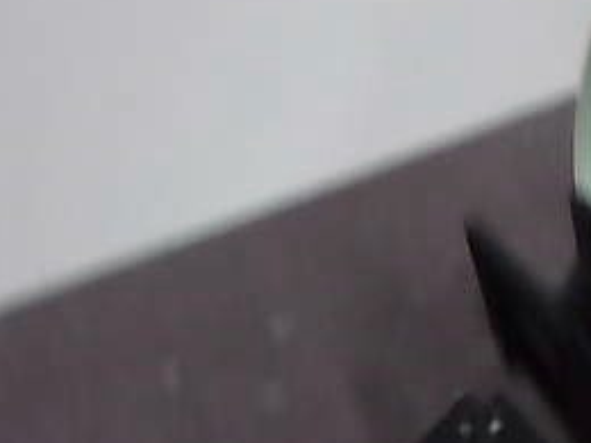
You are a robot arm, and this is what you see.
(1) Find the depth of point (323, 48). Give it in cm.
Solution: approx. 75.1 centimeters
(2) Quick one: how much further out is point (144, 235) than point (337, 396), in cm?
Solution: approx. 25.7 centimeters
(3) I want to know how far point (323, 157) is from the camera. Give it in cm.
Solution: approx. 78.0 centimeters
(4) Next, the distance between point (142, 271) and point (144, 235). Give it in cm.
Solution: approx. 3.9 centimeters
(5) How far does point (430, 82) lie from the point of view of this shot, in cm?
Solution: approx. 77.6 centimeters
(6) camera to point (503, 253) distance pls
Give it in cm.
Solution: approx. 44.7 centimeters
